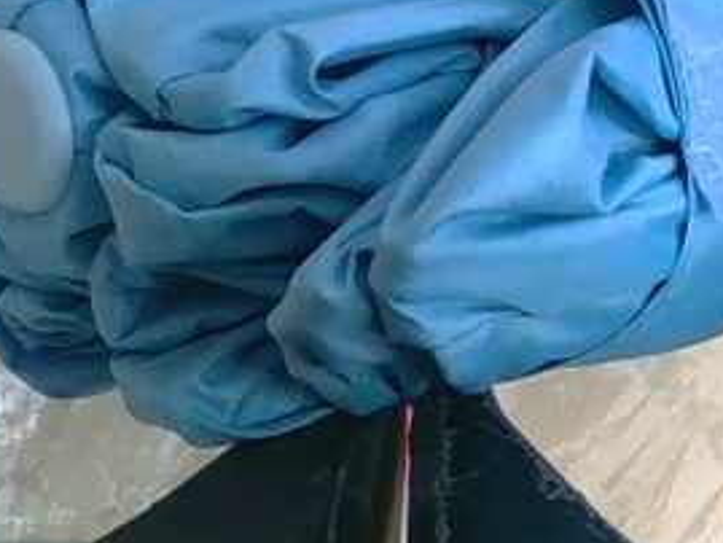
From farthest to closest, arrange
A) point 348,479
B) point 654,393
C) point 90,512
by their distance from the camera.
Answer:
point 654,393
point 90,512
point 348,479

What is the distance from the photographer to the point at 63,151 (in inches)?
3.77

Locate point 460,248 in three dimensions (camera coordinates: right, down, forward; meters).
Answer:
(0.008, -0.002, 0.091)

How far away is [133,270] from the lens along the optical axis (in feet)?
0.334

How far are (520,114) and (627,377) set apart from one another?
0.180 m

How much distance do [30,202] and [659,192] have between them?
0.177 ft

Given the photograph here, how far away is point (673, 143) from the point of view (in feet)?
0.335

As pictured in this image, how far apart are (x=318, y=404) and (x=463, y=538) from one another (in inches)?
1.10

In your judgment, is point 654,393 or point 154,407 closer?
point 154,407

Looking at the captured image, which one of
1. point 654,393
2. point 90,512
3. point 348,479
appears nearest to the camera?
point 348,479

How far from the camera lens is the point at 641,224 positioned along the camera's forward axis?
0.322ft

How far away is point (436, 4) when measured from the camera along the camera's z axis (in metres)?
0.102

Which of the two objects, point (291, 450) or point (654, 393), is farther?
point (654, 393)

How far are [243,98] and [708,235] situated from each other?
4.4cm

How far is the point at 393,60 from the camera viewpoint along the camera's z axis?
10.0 cm

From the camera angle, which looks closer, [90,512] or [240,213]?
[240,213]

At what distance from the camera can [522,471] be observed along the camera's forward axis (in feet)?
0.311

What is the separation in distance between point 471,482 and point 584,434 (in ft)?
0.563

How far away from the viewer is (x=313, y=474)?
0.094 m

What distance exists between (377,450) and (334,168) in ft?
0.082

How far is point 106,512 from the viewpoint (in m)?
0.175

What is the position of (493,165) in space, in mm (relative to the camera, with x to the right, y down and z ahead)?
(11, -9, 92)

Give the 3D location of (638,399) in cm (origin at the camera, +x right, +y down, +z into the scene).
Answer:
(6.5, 3.0, 27.0)
